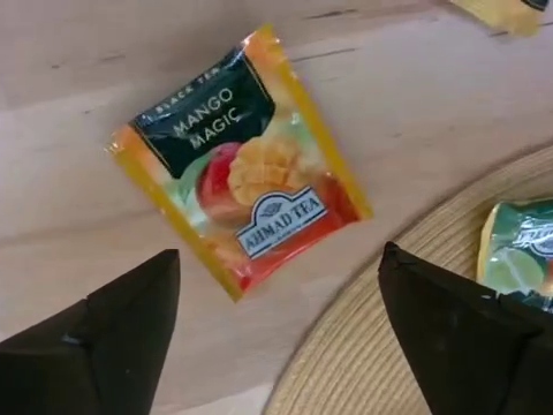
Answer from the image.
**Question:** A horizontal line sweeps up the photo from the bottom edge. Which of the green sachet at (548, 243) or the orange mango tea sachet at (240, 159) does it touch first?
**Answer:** the green sachet

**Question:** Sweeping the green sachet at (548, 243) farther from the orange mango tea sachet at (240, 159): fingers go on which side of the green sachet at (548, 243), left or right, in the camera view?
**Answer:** left

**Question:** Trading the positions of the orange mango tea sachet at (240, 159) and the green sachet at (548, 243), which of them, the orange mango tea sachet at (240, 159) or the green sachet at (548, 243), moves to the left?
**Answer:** the green sachet

